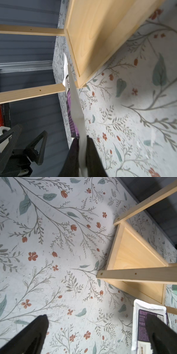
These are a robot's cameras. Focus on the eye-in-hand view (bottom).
Depth of the purple pouch at pixel column 142, row 313 from the viewer, in centimeters?
=> Around 22.8 centimeters.
sideways offset the purple pouch at pixel column 142, row 313 vs gripper
I need it in centimeters.
=> Right: 10.3 centimeters.
